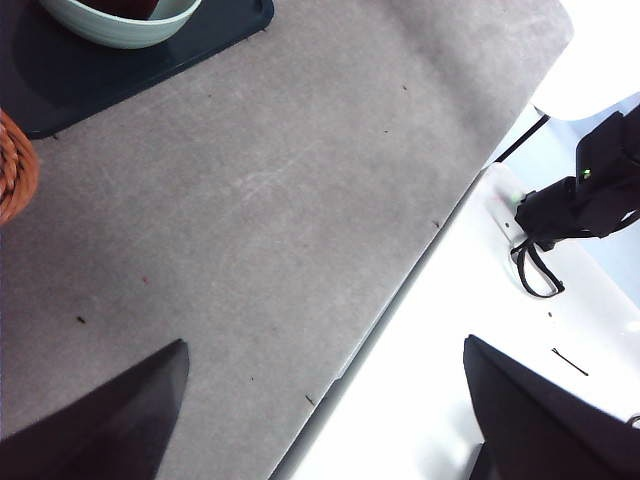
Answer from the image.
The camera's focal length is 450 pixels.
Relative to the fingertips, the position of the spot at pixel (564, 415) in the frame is lower.
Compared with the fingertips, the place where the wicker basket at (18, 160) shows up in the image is higher.
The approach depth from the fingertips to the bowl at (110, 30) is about 21 centimetres.
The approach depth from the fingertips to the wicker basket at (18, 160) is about 12 centimetres.
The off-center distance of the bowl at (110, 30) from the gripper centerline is 14 centimetres to the left.
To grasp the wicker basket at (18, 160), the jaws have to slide left.
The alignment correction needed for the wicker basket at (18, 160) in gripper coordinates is 15 centimetres to the left and 3 centimetres up.
